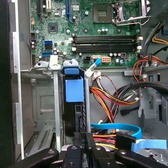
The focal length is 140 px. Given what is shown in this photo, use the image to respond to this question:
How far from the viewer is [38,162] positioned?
0.089m

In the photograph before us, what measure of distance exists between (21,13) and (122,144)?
25.5cm

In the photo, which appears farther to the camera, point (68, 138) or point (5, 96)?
point (68, 138)

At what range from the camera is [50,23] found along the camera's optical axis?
294 millimetres

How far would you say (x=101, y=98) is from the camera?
0.249 metres

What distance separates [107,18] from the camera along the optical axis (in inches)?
12.20

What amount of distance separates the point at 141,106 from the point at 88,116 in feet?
0.483

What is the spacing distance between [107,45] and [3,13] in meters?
0.215

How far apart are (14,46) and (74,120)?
0.106 metres

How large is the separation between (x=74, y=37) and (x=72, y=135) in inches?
8.07

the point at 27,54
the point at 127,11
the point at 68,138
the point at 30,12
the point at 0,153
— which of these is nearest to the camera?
the point at 0,153

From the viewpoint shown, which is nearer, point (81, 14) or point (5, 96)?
point (5, 96)

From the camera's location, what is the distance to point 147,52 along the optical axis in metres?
0.333

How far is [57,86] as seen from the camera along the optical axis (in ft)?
0.528

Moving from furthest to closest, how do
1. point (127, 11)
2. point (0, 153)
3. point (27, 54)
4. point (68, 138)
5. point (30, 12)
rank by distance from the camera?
point (127, 11), point (30, 12), point (27, 54), point (68, 138), point (0, 153)

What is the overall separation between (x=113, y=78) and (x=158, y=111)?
11.2 cm

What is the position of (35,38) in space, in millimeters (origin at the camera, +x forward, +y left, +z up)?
(283, 102, 95)

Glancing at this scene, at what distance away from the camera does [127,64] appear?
0.317 metres

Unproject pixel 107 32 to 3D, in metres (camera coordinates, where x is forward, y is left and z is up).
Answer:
(0.310, -0.051, 0.113)

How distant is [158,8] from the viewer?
0.275 m

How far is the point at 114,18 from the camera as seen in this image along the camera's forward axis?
1.023 ft

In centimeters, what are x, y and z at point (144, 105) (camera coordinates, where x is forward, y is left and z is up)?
(27.6, -11.7, -4.1)
